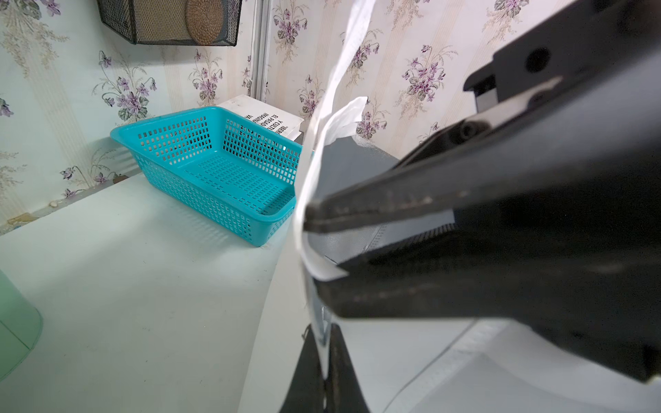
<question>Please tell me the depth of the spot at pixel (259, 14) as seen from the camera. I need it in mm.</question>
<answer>720mm</answer>
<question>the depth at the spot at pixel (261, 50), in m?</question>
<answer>0.777m</answer>
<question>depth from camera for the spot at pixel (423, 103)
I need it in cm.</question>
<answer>72.7cm</answer>
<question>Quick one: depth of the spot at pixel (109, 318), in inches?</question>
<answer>11.7in</answer>
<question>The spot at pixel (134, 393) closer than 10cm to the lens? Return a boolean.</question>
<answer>False</answer>
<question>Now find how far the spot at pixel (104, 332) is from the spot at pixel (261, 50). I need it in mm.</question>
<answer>801mm</answer>
